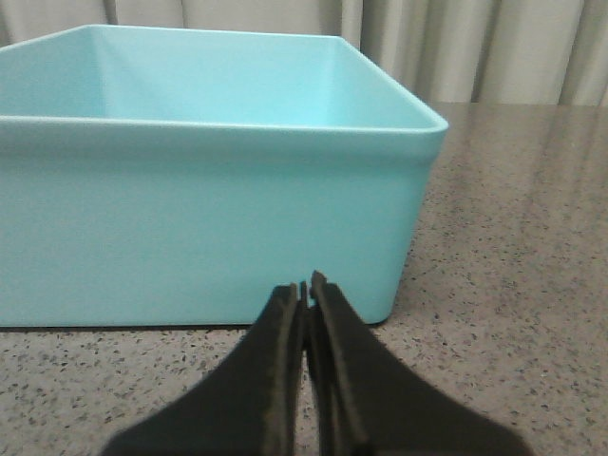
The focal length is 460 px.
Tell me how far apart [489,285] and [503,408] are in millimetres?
89

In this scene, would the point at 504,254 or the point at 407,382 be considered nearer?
the point at 407,382

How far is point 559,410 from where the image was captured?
0.625 feet

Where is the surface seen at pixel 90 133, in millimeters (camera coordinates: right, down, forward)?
(-77, -26, 169)

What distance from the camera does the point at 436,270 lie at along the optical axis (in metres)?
0.279

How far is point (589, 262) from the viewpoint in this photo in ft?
0.969

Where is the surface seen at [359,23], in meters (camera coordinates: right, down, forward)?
(0.074, -0.250, 0.636)

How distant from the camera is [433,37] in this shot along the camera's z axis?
687 millimetres

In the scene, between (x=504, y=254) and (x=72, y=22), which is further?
(x=72, y=22)

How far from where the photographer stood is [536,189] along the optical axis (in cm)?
40.3

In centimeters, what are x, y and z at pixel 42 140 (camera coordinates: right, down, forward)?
(-9.4, -2.4, 16.9)

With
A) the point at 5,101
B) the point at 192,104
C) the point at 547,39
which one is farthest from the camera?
the point at 547,39

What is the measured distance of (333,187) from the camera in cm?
18.7

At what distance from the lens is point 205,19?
62.4 centimetres

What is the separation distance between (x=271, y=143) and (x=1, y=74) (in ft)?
0.701

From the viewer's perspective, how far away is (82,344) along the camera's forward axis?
0.210 m

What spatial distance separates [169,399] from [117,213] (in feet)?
0.251

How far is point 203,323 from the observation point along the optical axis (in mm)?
220

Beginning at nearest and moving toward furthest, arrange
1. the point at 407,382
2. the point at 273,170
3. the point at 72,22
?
the point at 407,382 < the point at 273,170 < the point at 72,22

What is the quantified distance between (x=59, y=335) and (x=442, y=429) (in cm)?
20.3

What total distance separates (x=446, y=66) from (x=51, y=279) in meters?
0.623

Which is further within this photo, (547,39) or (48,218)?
(547,39)

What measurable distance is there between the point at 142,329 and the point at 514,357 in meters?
0.173
